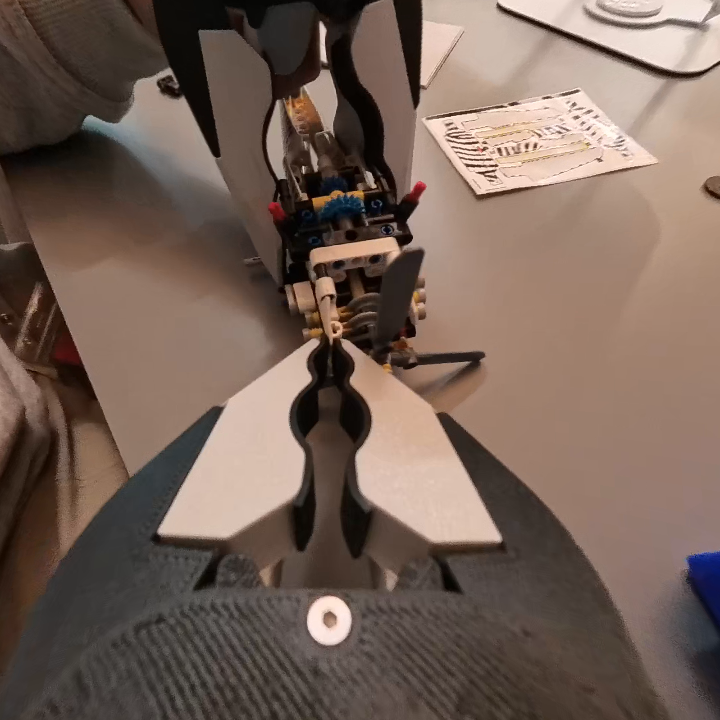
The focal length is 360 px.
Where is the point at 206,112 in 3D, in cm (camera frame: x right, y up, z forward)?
(-6.2, 9.8, 14.2)

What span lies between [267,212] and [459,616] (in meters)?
0.165

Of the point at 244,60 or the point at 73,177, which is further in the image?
the point at 73,177

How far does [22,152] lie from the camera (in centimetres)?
27.2

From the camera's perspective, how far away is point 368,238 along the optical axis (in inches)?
6.29

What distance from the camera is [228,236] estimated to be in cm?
23.6

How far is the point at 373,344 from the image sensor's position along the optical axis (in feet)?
0.467

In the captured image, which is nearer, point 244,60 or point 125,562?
point 125,562

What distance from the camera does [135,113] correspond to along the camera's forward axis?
1.000ft

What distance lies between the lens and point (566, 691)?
1.76 inches

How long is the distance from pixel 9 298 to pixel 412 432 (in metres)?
0.386

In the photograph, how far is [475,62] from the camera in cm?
36.3

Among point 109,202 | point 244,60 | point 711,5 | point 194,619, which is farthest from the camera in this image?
point 711,5

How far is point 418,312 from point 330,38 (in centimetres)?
13.1

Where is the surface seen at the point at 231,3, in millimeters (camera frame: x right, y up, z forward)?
(-49, 133, 136)

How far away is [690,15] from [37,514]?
2.357 ft

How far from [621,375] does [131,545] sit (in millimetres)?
223

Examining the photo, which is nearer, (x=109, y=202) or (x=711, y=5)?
(x=109, y=202)

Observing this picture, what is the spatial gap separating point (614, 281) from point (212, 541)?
0.256 m

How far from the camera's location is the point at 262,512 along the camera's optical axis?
0.066m

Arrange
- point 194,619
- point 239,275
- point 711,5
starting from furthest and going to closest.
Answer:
point 711,5 > point 239,275 > point 194,619

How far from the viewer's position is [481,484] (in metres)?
0.076

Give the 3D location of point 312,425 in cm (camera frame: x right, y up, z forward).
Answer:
(-1.5, -2.0, 10.8)
